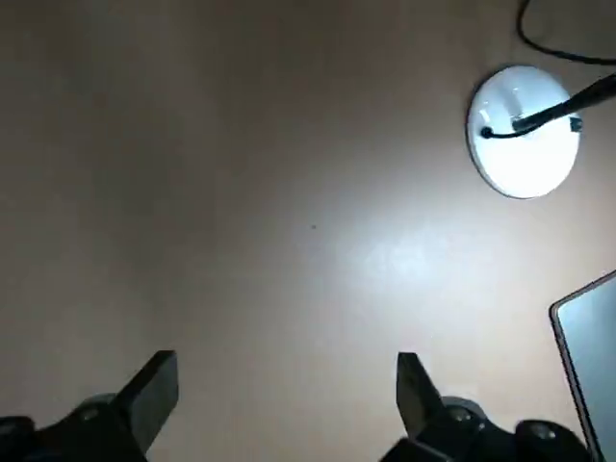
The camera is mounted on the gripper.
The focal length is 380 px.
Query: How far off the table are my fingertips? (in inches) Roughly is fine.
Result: 7
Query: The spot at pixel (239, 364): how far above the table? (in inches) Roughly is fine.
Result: 0
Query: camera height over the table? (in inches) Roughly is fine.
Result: 13
